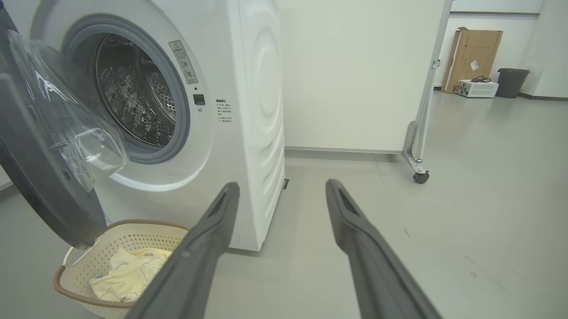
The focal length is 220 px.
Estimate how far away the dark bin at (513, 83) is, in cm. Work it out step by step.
Physical size ≈ 26.1 cm
Endpoints: (497, 82), (522, 84)
Size in pixels = √((522 − 497)² + (84 − 82)²) = 25 px
Depth = focal length × physical size ÷ size in pixels = 220 × 26.1 ÷ 25 = 229.7 cm
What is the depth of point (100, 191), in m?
0.647
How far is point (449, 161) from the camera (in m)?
1.139
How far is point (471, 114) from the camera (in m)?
1.836
